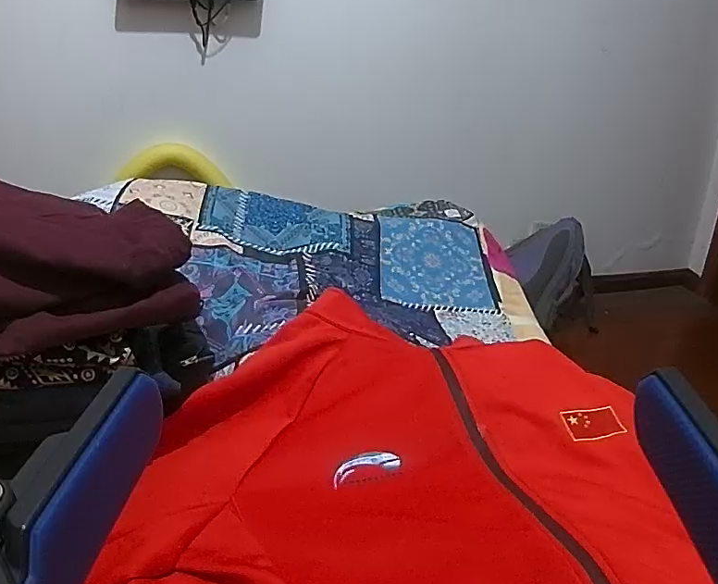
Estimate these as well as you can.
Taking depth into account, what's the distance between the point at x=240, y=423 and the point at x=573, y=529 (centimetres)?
31.4 cm

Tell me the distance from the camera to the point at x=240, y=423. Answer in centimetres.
52.6 cm

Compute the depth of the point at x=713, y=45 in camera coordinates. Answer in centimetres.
180.9 cm

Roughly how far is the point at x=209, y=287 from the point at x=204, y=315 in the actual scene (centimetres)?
7.8 cm

